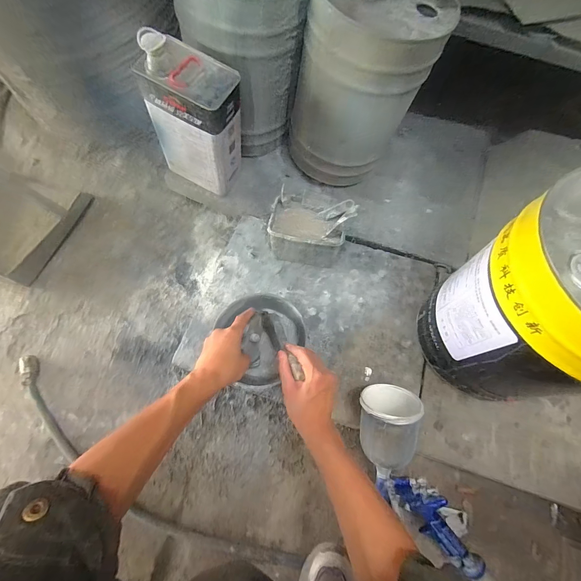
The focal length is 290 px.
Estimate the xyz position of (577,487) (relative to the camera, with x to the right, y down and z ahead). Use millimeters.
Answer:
(504, 346, 502)

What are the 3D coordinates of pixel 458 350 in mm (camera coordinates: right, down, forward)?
(282, 100, 479)

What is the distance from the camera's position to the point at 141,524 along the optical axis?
53.1 cm

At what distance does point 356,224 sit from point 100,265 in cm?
64.7

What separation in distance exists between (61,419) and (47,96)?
0.705 m

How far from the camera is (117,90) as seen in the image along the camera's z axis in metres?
0.658

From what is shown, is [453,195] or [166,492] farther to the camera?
[453,195]

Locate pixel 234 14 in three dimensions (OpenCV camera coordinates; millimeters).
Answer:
(-92, -454, 469)

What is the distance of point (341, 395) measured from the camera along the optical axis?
55.1 centimetres

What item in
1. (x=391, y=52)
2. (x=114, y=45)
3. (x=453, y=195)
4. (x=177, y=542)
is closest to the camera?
(x=391, y=52)

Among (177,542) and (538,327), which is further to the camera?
(177,542)

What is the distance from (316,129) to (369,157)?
0.495 feet

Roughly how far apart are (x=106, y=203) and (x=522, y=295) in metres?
0.890

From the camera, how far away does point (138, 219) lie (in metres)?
0.754

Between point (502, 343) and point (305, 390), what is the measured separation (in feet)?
0.906

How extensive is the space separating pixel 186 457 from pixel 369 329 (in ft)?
1.487

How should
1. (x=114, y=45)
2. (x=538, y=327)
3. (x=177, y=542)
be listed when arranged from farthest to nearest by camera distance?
1. (x=114, y=45)
2. (x=177, y=542)
3. (x=538, y=327)

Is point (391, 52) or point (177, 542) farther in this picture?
point (177, 542)

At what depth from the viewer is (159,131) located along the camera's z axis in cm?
60.7

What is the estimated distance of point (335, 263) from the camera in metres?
0.667

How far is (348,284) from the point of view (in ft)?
2.103

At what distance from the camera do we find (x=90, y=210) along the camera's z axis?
0.735 meters

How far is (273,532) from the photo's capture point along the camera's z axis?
0.528 metres
